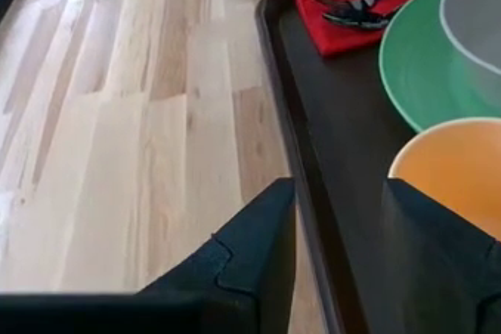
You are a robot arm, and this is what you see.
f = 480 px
Could you work out how far sideways the hand has to go to line up with the cup, in cm?

right by 8.6

